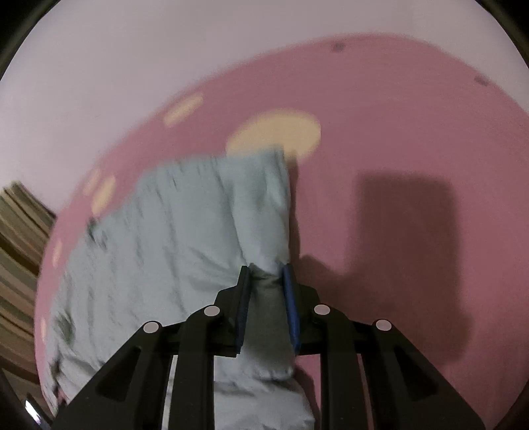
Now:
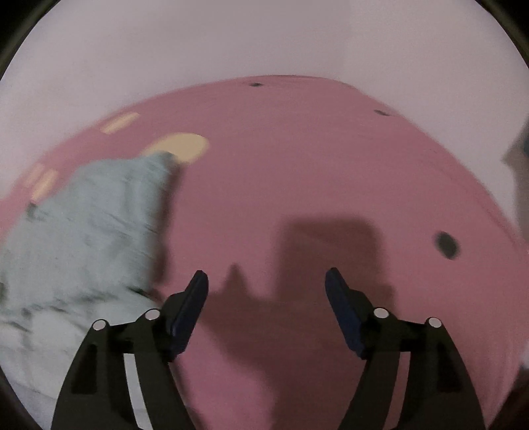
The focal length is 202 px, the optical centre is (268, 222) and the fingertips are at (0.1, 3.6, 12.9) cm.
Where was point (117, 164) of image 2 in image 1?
[190, 167]
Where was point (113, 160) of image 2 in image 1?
[185, 160]
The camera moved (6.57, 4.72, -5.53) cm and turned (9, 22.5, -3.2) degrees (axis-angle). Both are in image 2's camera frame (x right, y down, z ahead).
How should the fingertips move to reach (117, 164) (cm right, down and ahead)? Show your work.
In image 1: (190, 167)
Lens distortion: too large to triangulate
Depth by eye ≈ 19.9 cm
Right of the camera ≈ -19.7 cm
Down from the camera ≈ -7.6 cm
From the fingertips = (right, down, depth) - fingertips = (-19.7, -7.6, 19.9) - (0.1, 3.6, 12.9) = (-19.8, -11.2, 7.0) cm
Between the fingers? no
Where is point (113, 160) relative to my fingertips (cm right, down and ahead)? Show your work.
In image 1: (185, 160)
Lens distortion: too large to triangulate
Depth by eye ≈ 21.5 cm
Right of the camera ≈ -22.3 cm
Down from the camera ≈ -8.9 cm
From the fingertips = (right, down, depth) - fingertips = (-22.3, -8.9, 21.5) - (0.1, 3.6, 12.9) = (-22.4, -12.5, 8.6) cm
Between the fingers? no
